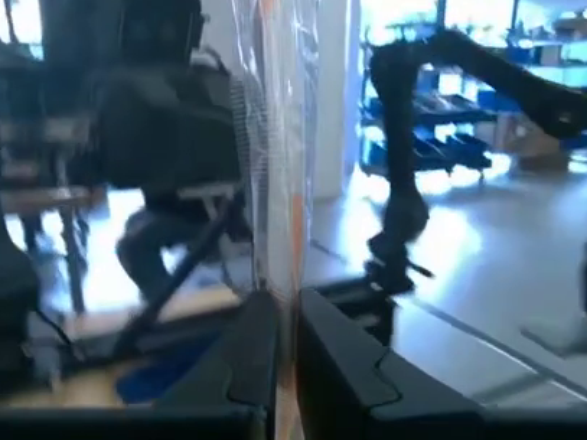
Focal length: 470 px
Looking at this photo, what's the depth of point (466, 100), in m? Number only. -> 5.014
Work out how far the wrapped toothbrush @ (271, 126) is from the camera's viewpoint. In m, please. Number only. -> 0.097
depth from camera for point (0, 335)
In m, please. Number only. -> 0.526
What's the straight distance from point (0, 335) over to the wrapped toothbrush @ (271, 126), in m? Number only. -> 0.576
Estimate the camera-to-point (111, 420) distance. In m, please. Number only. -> 0.032
